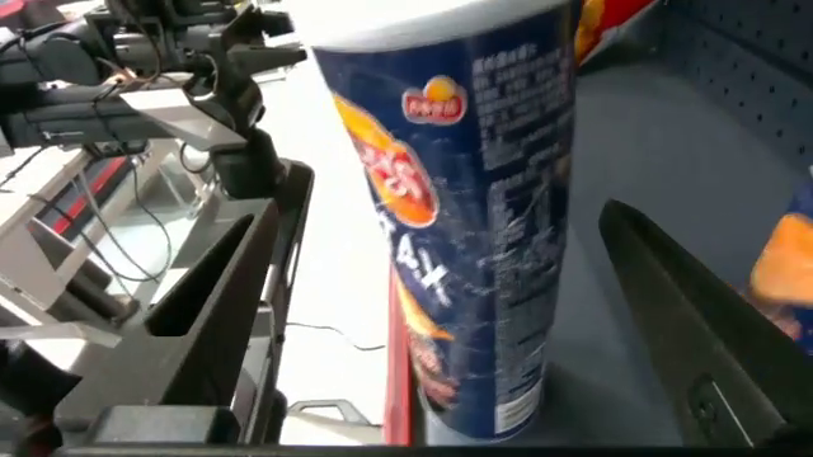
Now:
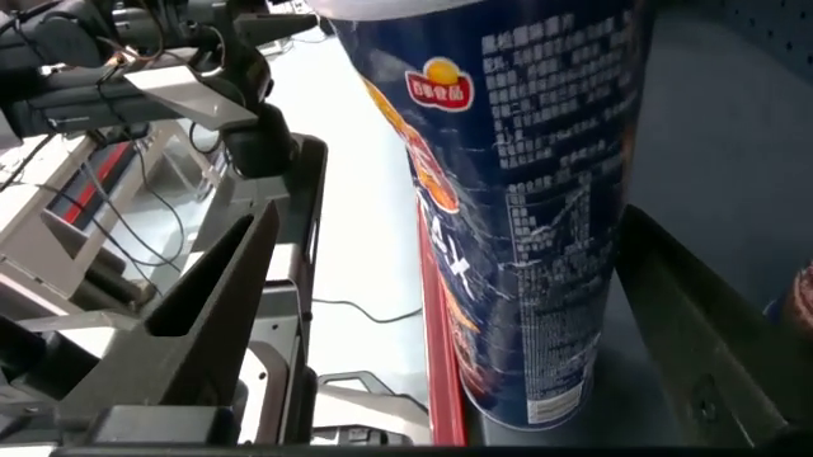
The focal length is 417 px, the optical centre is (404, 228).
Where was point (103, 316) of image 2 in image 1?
[75, 328]
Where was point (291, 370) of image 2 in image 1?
[259, 391]
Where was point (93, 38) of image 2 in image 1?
[93, 59]
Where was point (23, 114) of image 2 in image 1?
[18, 126]
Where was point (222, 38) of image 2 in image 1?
[216, 66]
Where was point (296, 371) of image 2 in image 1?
[264, 393]
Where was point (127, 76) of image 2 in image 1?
[123, 96]
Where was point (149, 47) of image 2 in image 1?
[146, 70]
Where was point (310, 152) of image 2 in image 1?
[296, 177]
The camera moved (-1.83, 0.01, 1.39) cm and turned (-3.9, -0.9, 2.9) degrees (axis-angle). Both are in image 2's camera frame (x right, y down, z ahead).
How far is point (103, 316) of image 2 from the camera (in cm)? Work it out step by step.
Match in image 1: (75, 328)
Lens distortion: small
Corrected for the turn = (75, 328) rotated by (3.9, 0.9, -2.9) degrees = (95, 313)
Parallax in x = 95 - 103 = -8 px, too small to triangulate
Depth by eye ≈ 43.1 cm
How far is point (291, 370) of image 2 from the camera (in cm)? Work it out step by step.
Match in image 1: (259, 391)
Lens distortion: small
Corrected for the turn = (259, 391) rotated by (3.9, 0.9, -2.9) degrees = (277, 365)
Parallax in x = 277 - 291 = -14 px
Pixels from centre = 277 - 404 = -127 px
Depth = (focal length · move right - pixels from centre · move ahead) / parallax = (417 · (-1.83) - (-127) · 1.39) / (-14) = (-763.11 - (-176.53)) / (-14) = -586.58 / (-14) = 41.9 cm
